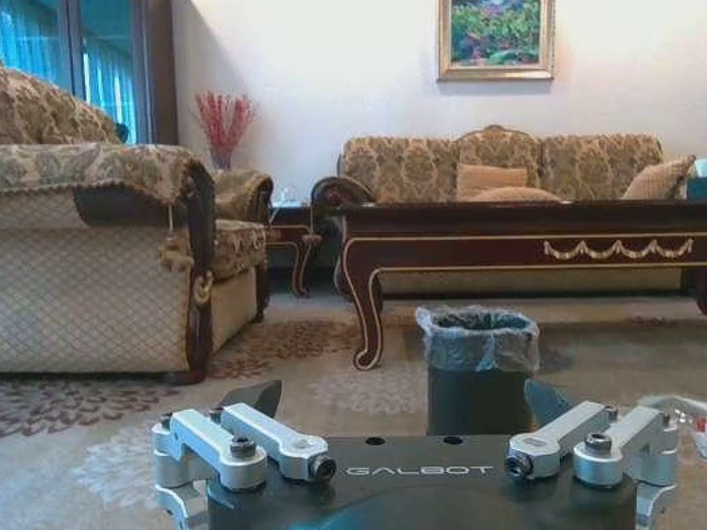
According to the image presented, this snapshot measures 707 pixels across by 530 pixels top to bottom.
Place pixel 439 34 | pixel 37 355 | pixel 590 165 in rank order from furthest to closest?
pixel 439 34
pixel 590 165
pixel 37 355

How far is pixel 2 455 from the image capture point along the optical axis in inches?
44.43

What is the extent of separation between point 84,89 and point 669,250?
3.290 metres

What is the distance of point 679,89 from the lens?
3546 millimetres

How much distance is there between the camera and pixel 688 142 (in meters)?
3.576

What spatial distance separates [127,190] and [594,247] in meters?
1.322

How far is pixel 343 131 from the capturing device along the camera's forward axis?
3691 mm

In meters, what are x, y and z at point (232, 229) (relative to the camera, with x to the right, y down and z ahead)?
(-0.396, -0.115, 1.769)

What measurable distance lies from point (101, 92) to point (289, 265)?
1597 mm

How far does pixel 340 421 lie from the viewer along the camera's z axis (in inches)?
49.83

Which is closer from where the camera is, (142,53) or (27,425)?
(27,425)

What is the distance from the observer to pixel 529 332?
3.339ft

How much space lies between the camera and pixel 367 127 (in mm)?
3681

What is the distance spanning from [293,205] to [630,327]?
1750 millimetres

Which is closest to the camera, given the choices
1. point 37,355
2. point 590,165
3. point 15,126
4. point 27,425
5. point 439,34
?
point 27,425

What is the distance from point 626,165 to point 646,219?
1982 millimetres

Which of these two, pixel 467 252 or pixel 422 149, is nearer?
pixel 467 252

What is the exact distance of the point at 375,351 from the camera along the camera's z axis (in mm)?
1657

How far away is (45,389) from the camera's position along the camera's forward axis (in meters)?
1.536

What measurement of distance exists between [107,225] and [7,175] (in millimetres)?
252

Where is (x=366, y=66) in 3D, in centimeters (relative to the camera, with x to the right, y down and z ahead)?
(9.0, -135.9, 364.3)

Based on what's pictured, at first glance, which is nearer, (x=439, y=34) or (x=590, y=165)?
(x=590, y=165)

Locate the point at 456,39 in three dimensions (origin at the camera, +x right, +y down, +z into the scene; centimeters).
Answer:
(70.4, -153.5, 359.2)
